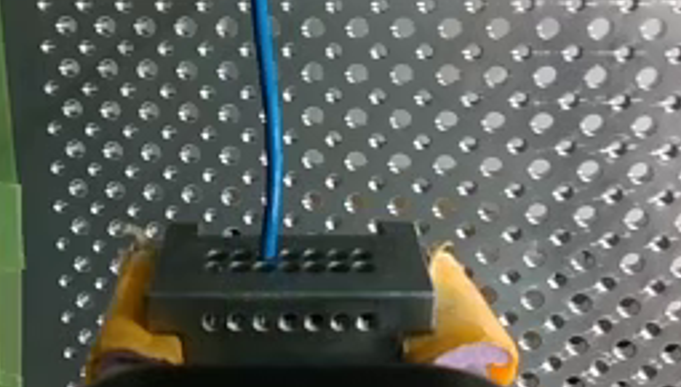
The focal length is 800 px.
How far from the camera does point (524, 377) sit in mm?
389

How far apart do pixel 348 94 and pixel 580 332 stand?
15.0 cm

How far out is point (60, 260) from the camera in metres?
0.406

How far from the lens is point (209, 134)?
0.380 meters

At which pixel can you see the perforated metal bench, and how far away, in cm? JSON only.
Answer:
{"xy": [575, 97], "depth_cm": 35.2}

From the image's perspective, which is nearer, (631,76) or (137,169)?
(631,76)

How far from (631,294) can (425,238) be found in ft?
0.300

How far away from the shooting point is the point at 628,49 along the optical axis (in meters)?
0.344

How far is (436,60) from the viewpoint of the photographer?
0.353 metres

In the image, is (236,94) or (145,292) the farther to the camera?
(236,94)

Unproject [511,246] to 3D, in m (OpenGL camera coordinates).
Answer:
(0.076, -0.024, -0.369)

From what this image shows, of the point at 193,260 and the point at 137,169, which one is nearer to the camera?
the point at 193,260

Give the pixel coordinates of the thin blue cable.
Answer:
[265,70]

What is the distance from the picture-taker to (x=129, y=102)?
0.379 meters

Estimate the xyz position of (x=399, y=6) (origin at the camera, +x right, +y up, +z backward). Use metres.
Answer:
(0.025, 0.081, -0.350)

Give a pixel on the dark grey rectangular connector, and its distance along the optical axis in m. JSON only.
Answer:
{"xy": [289, 276], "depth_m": 0.118}

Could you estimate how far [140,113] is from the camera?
0.380 meters

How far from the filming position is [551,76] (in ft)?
1.150

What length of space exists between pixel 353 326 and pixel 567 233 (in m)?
0.269

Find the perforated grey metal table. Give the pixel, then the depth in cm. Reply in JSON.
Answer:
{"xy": [639, 161], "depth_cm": 35.2}

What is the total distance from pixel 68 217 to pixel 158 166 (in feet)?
0.189
